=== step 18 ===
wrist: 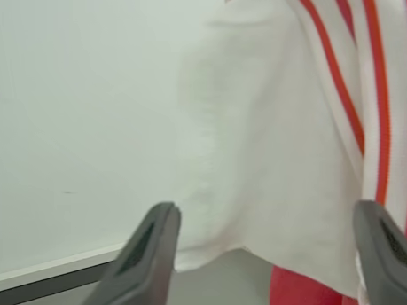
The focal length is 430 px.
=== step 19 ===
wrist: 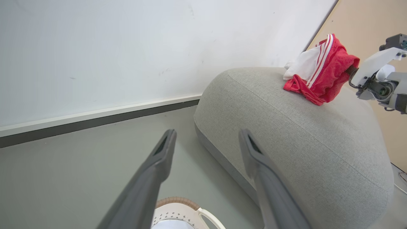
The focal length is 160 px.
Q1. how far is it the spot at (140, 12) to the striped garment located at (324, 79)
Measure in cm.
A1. 53.1 centimetres

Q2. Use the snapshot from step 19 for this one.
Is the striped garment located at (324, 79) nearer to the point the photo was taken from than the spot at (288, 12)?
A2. yep

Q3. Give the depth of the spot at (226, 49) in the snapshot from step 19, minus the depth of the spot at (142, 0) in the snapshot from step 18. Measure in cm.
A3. 14.3 centimetres

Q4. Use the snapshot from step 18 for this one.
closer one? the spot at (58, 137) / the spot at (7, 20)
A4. the spot at (7, 20)

